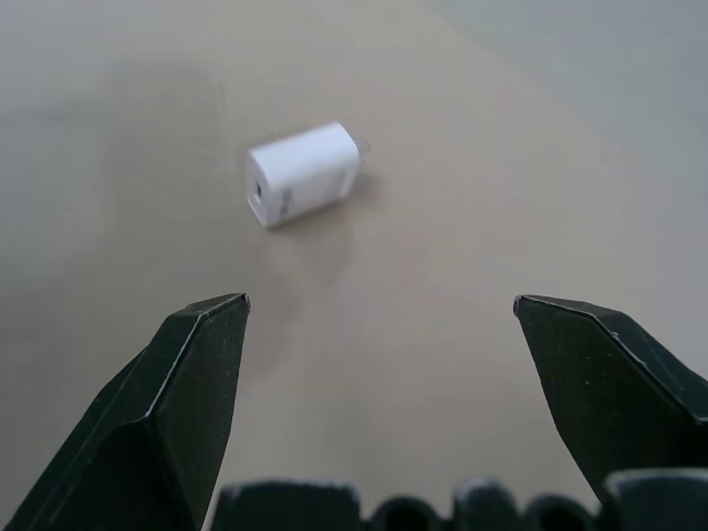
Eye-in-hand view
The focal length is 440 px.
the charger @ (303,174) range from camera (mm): 196
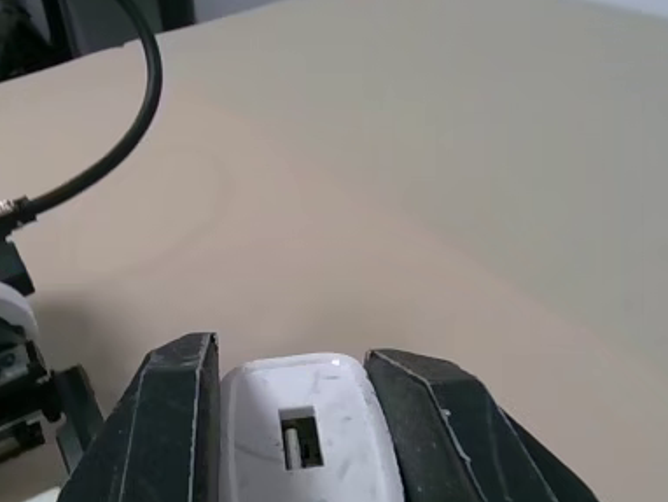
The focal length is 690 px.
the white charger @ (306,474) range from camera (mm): 79
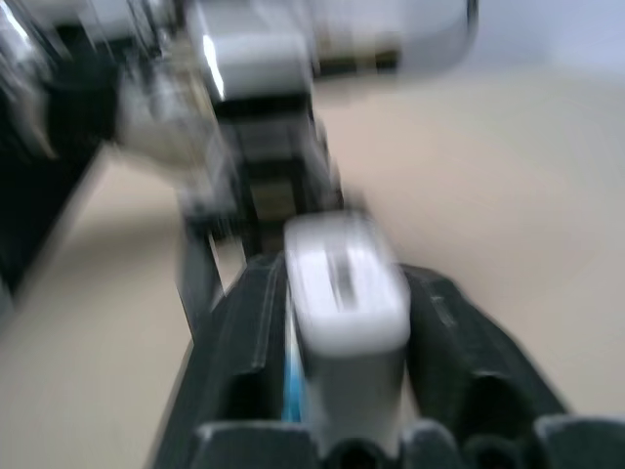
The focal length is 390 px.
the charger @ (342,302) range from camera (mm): 79
